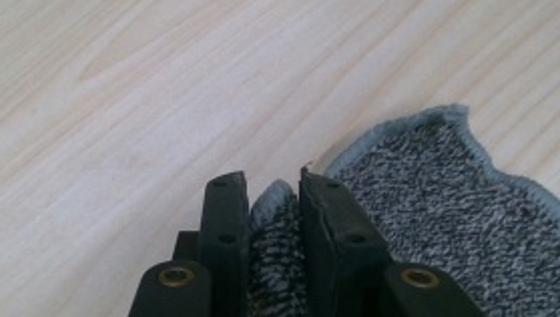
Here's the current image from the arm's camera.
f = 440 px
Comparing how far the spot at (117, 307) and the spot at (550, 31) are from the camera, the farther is the spot at (550, 31).
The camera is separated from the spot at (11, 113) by 16.2 centimeters.
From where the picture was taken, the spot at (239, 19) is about 18.0 centimeters away.
